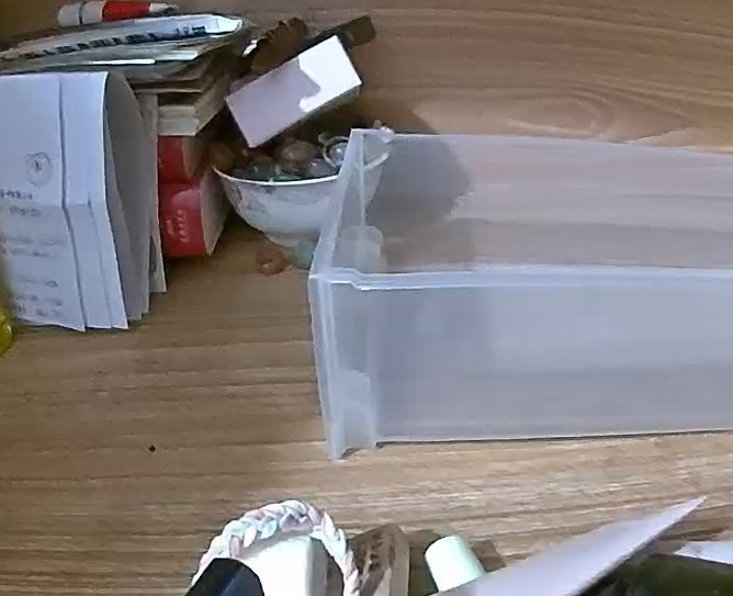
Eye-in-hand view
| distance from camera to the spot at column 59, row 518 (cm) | 23 |
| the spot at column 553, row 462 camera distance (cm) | 24 |
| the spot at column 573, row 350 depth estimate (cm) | 23 |
